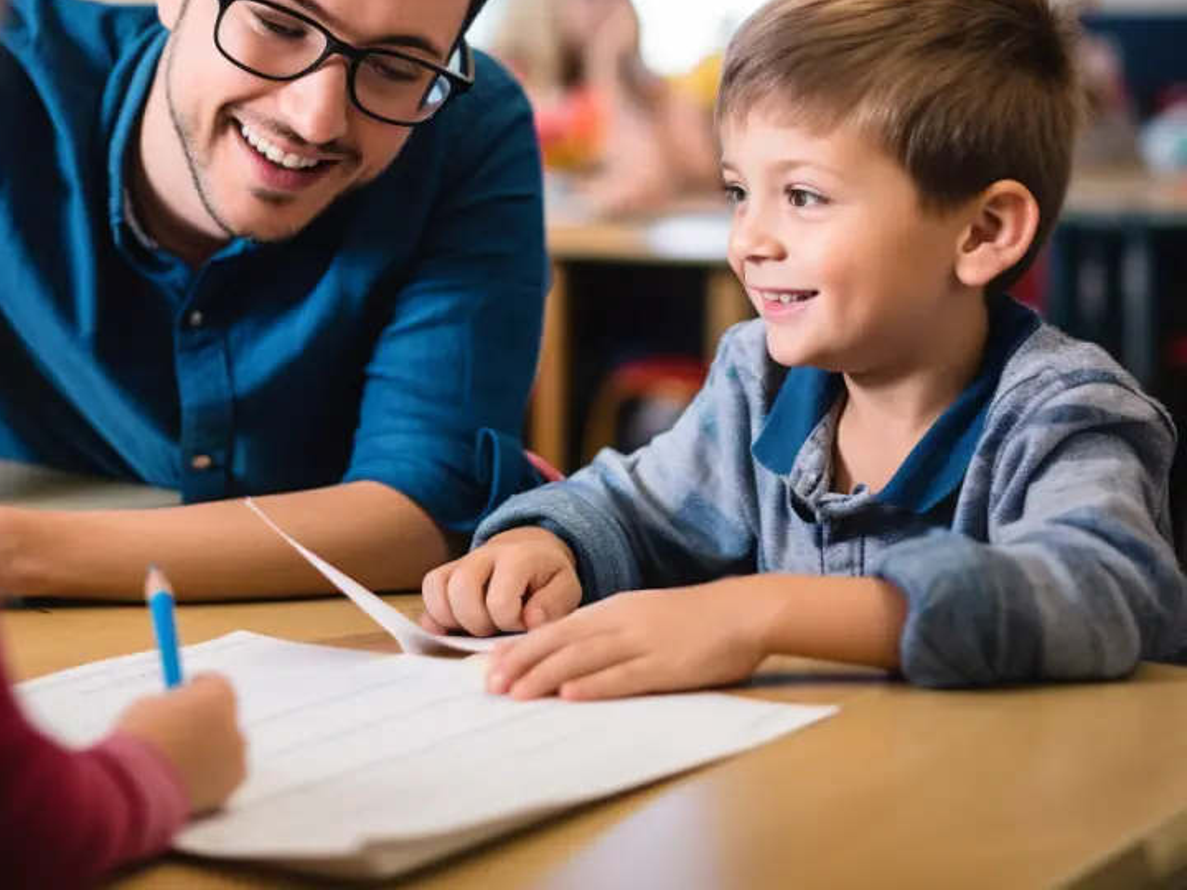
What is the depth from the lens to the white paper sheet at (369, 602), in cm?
94.1
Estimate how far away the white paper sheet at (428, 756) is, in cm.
75.3
